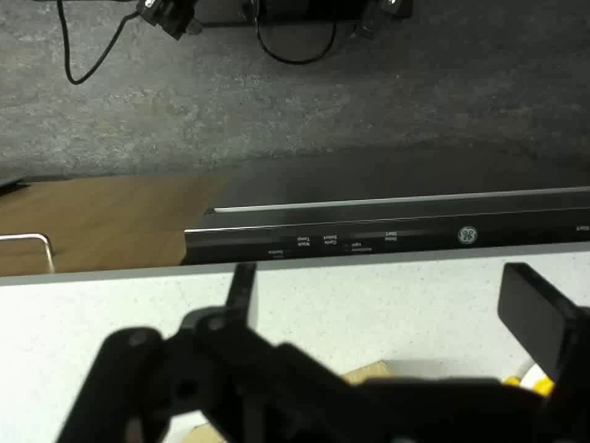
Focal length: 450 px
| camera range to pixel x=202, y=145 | 128cm |
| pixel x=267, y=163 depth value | 110cm |
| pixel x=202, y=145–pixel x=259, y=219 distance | 80cm |
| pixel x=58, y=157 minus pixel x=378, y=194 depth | 66cm |
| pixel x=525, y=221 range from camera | 51cm |
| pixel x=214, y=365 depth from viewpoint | 11cm |
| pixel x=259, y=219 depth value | 54cm |
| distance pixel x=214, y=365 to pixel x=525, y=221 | 49cm |
